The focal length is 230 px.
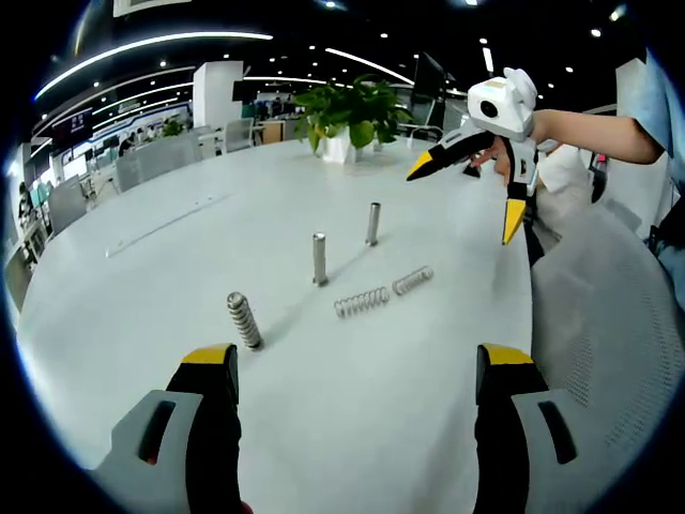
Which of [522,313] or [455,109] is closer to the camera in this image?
[522,313]

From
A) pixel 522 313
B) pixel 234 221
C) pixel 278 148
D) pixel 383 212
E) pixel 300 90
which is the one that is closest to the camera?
pixel 522 313

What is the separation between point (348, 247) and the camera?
11.66 inches

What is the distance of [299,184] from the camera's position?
1.645 feet

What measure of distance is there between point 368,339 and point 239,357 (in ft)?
0.366

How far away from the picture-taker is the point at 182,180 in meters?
0.579

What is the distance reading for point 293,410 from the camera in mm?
126

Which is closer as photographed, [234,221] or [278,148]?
[234,221]

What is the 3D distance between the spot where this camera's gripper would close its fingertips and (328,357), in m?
0.062

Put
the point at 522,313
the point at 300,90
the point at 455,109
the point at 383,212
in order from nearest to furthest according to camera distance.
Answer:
1. the point at 522,313
2. the point at 383,212
3. the point at 455,109
4. the point at 300,90

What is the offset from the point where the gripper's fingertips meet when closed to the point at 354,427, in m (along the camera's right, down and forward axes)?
(-0.002, 0.061, 0.003)

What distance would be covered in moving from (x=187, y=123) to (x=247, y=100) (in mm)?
2301

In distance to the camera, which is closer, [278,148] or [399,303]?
[399,303]

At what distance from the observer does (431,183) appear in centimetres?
57.7

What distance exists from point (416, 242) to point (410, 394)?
0.716 feet

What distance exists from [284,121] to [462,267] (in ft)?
15.752

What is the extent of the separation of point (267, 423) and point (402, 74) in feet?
21.626

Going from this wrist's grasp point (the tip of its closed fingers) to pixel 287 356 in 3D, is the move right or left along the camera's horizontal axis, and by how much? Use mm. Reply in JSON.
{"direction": "left", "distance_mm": 56}

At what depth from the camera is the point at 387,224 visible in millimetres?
358

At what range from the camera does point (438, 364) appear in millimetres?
161

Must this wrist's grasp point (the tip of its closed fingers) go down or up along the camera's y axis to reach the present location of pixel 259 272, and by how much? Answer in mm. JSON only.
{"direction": "up", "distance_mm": 33}

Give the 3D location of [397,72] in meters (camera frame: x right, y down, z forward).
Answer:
(1.191, -4.659, 4.517)

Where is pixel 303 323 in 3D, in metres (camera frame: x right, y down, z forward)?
(-0.043, 0.066, 0.193)

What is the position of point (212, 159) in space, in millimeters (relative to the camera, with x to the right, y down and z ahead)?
(-641, -419, 840)

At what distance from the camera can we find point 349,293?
228mm

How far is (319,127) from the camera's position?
2.059ft

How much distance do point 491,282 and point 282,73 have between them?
6626 millimetres
